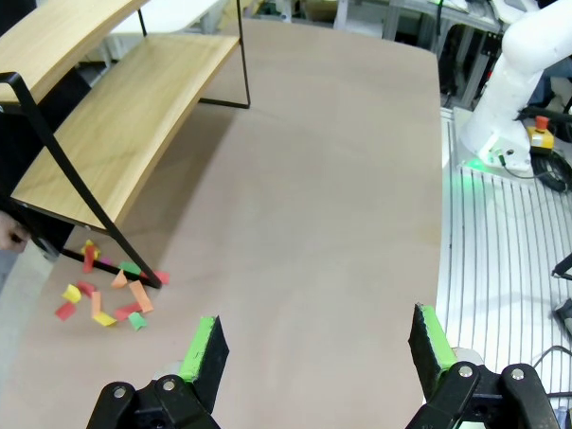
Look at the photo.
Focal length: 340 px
### Where in the image do you see the shelf, and how far from the camera (in centimetres)?
(121, 109), 44.5cm

